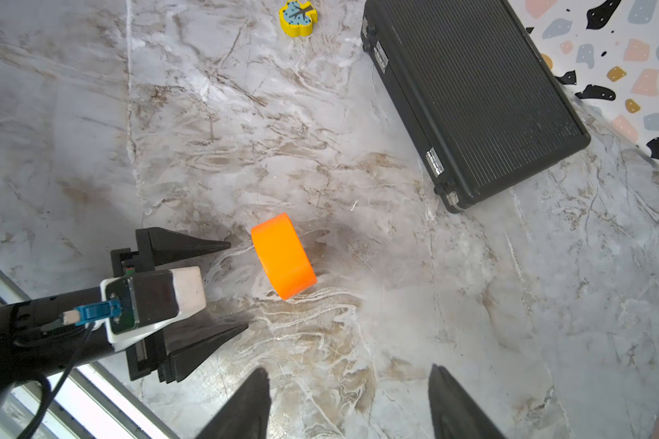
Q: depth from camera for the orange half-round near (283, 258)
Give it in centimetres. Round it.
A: Approx. 20 cm
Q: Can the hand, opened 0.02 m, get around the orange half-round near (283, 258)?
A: No
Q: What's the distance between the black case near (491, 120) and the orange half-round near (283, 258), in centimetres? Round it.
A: Approx. 31 cm
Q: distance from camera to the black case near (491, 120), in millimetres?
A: Approx. 337 mm
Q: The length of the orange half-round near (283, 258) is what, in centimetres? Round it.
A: Approx. 6 cm
